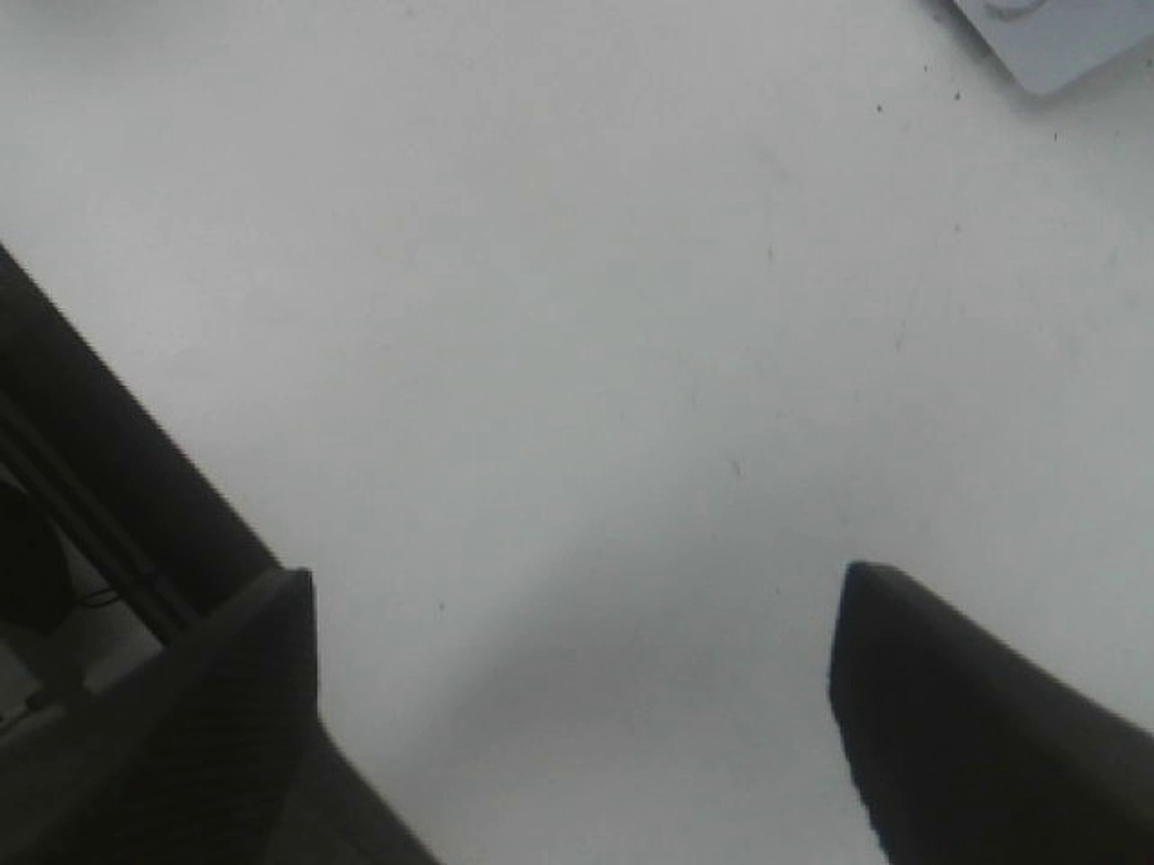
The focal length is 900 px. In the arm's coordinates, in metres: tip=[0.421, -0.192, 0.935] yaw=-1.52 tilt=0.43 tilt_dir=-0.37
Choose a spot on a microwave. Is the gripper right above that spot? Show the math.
Microwave: pixel (1062, 36)
Where the gripper would land: (460, 500)
Gap right in the picture ≈ 0.200 m
Gap up in the picture ≈ 0.160 m
Picture right, in the arm's axes = (cos(yaw), sin(yaw)) = (cos(-1.52), sin(-1.52)) = (0.051, -0.999)
Picture up, in the arm's axes = (-sin(yaw), cos(yaw)) = (0.999, 0.051)
Move = gap right × picture right + gap up × picture up = 0.200 × (0.051, -0.999) + 0.160 × (0.999, 0.051) = (0.170, -0.192) m
Goal = tip + move = (0.421, -0.192) + (0.170, -0.192) = (0.591, -0.384) m
Length of the move = √(0.170² + (-0.192)²) = 0.256 m
Lined up (within 0.02 m)? 0.256 ≥ 0.02, so no
